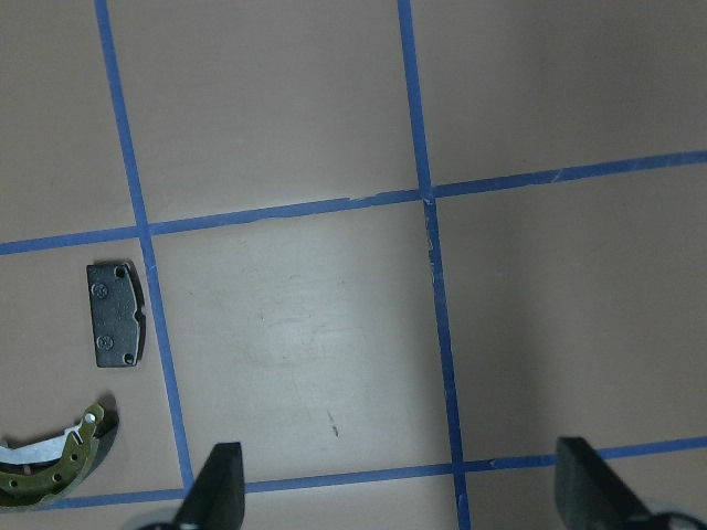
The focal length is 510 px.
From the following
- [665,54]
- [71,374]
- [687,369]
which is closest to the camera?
[665,54]

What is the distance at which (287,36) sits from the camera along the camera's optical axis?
40.7 cm

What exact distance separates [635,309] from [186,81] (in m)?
0.413

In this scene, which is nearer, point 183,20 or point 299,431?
point 183,20

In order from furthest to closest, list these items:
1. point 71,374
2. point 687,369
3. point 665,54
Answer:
point 71,374 → point 687,369 → point 665,54

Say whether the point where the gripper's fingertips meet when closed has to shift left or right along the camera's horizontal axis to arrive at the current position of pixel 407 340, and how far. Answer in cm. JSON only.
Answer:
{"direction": "right", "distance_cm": 3.1}

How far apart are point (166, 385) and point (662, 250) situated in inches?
17.07

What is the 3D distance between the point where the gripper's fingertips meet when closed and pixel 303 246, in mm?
285

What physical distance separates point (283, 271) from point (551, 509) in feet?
1.029

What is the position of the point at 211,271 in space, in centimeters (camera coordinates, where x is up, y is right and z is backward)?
(-0.3, -12.3, -43.6)

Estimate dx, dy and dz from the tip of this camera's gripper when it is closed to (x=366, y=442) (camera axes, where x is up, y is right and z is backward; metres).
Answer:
(-0.096, -0.004, -0.289)

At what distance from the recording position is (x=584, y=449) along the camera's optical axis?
0.135 meters

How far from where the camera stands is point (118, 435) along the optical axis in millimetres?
461

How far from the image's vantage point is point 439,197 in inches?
16.45

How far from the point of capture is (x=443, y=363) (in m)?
0.436

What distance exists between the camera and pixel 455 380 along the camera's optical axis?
0.438 m

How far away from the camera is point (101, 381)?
1.491 ft

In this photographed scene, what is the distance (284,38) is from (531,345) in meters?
0.322

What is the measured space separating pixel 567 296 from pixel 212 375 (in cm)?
30.9

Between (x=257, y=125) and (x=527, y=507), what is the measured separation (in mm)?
401

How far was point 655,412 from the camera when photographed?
432 mm

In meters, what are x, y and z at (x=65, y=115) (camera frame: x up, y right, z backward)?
(0.126, -0.242, -0.425)

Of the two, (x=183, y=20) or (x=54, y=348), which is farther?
(x=54, y=348)

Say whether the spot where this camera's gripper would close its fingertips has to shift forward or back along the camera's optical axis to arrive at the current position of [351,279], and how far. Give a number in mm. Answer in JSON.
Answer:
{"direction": "forward", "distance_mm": 270}

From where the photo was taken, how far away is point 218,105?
417 millimetres

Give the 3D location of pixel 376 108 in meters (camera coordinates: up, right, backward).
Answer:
(0.127, 0.016, -0.411)
